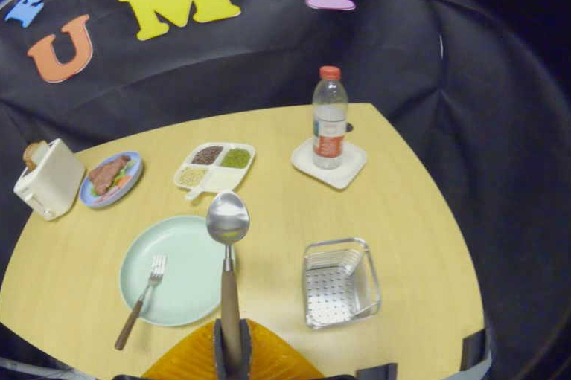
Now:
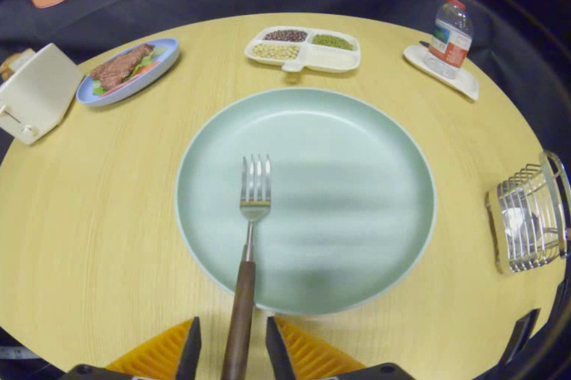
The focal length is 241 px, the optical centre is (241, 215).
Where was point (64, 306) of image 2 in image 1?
[67, 319]
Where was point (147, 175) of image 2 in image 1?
[115, 258]
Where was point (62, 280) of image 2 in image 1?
[68, 306]
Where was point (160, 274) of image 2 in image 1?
[114, 307]
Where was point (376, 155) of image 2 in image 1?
[219, 255]
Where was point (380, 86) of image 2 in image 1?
[253, 197]
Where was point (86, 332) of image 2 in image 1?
[77, 333]
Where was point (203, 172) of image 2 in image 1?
[136, 261]
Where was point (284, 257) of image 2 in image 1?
[162, 304]
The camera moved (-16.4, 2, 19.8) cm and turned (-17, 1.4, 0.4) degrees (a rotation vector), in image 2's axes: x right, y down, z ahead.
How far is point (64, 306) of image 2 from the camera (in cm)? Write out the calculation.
Same point in image 1: (67, 319)
Lens distortion: too large to triangulate
Estimated depth ≈ 18.8 cm
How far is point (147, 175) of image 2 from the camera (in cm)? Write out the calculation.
Same point in image 1: (115, 258)
Lens distortion: too large to triangulate
Estimated depth ≈ 23.0 cm
